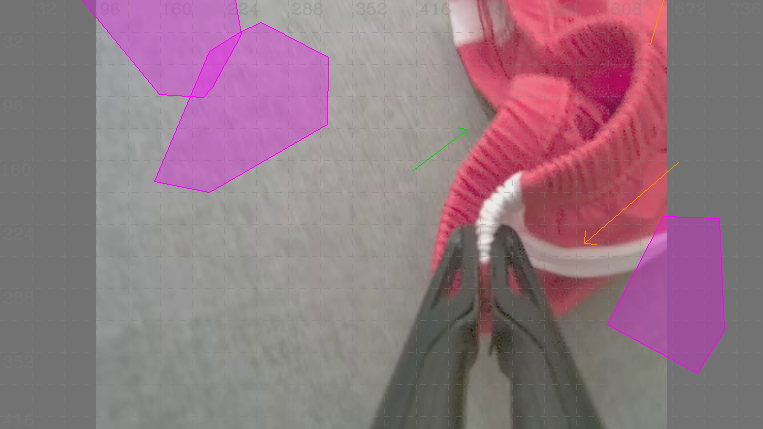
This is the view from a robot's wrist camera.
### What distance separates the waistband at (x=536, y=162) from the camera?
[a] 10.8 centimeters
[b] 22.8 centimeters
[a]

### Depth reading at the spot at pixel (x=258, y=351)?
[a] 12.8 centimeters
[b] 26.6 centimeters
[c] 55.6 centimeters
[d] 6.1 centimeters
[a]

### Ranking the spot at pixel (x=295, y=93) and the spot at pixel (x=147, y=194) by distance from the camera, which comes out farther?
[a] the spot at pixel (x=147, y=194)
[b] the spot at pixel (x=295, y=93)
[b]

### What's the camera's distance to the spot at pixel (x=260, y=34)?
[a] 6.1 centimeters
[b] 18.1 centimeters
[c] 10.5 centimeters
[b]

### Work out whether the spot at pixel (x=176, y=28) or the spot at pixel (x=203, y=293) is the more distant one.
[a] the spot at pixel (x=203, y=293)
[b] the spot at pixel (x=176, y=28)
[b]

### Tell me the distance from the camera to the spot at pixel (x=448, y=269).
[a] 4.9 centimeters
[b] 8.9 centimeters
[b]

